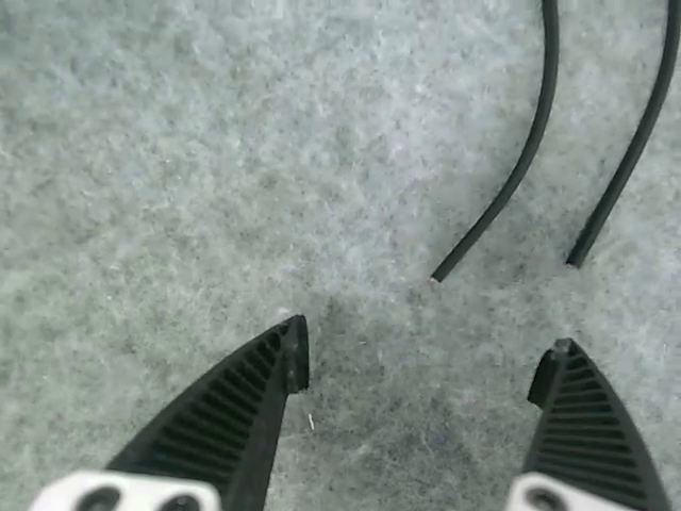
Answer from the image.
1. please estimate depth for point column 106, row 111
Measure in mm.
129 millimeters
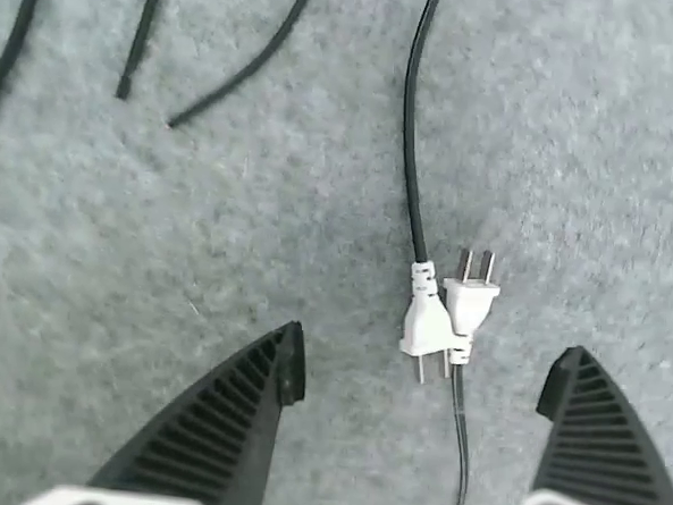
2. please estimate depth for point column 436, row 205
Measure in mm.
227 millimeters
